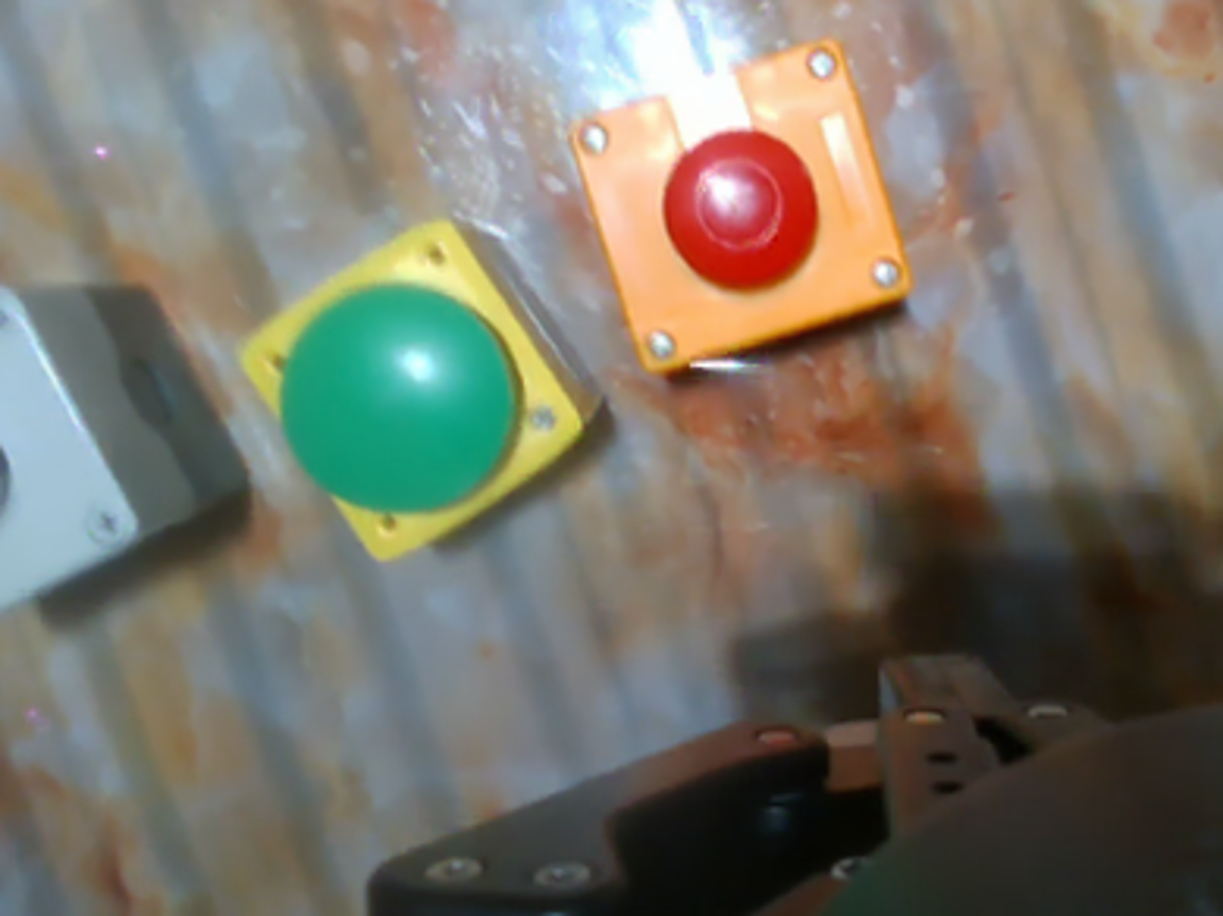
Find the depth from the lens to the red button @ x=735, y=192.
about 363 millimetres

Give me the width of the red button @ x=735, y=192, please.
about 39 millimetres

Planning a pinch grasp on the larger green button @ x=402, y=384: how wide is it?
about 60 millimetres

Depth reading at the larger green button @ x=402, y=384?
about 361 millimetres

